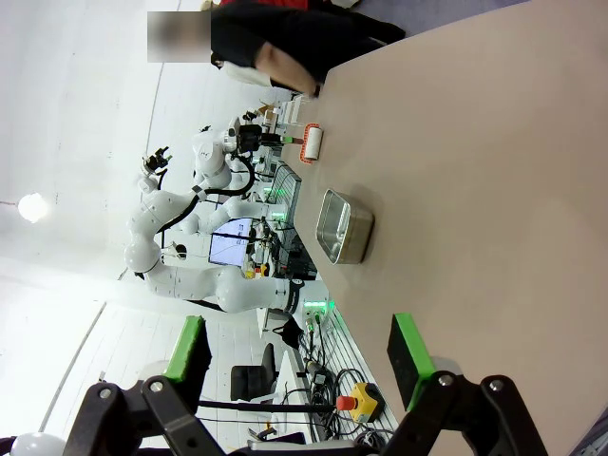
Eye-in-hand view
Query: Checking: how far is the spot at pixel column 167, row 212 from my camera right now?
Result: 106.0 centimeters.
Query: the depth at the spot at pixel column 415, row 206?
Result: 51.9 centimeters.
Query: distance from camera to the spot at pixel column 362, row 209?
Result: 65.2 centimeters.
